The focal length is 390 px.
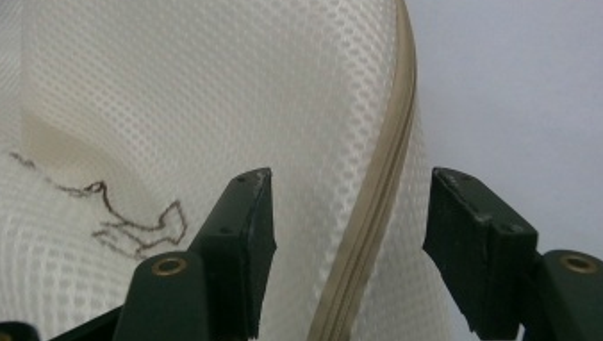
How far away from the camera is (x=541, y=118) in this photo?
0.648 ft

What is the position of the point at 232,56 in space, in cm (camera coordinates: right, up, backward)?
(-3.1, 5.2, -18.4)

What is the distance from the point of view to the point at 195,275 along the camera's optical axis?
0.218ft

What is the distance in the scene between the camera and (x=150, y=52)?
0.204 metres

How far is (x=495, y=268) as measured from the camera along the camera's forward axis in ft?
0.226

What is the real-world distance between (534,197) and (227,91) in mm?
152

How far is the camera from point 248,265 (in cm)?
7.4

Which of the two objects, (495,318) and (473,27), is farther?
(473,27)

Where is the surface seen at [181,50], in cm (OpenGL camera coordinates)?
(-5.9, 5.9, -19.8)

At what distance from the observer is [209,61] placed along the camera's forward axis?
19.1 centimetres

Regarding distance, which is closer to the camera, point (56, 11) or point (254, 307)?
point (254, 307)

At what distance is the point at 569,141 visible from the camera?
18.7 cm

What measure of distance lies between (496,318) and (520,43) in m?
0.212

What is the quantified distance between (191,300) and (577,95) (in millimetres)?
226

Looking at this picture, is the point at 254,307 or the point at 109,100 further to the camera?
the point at 109,100

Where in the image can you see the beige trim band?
[371,224]

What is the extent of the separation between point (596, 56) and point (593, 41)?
12mm

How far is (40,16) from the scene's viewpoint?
21.2cm
